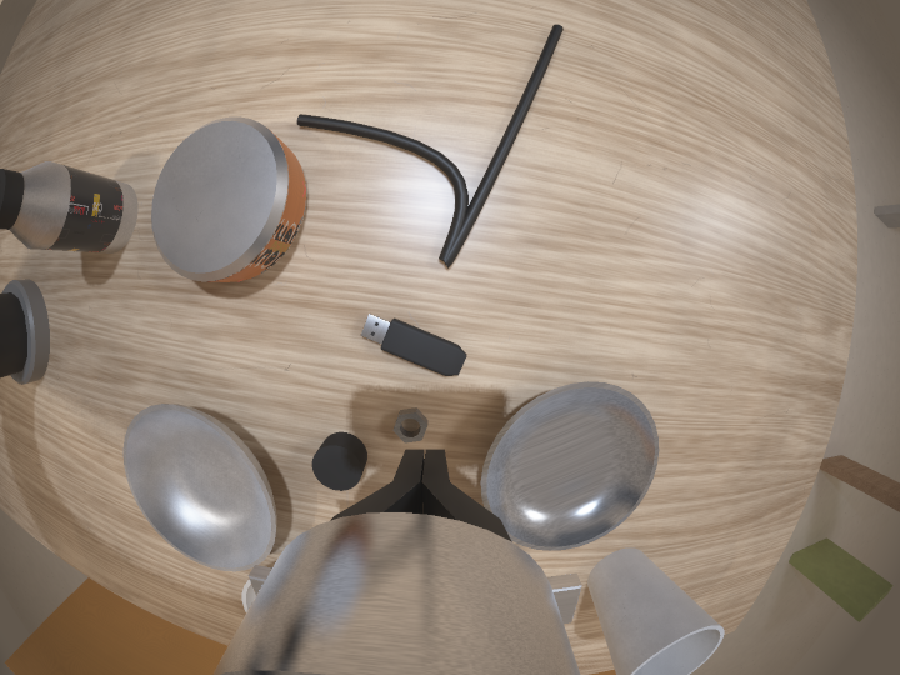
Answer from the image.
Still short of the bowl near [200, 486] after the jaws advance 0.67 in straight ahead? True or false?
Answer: True.
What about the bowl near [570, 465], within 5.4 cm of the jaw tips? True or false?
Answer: False.
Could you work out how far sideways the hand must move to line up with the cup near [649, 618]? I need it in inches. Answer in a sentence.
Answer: With respect to the gripper tips, the lateral displacement of the cup near [649, 618] is 4.8 in right.
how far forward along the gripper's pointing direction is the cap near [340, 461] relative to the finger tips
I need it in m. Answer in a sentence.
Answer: The axial distance from the jaws to the cap near [340, 461] is 0.017 m.
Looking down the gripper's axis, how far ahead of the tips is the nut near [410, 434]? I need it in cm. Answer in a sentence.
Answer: Along the tool axis, the nut near [410, 434] sits beyond the tool tip by 3.3 cm.
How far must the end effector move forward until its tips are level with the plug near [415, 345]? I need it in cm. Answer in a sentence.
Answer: The along-axis distance from the fingertips to the plug near [415, 345] works out to 2.8 cm.
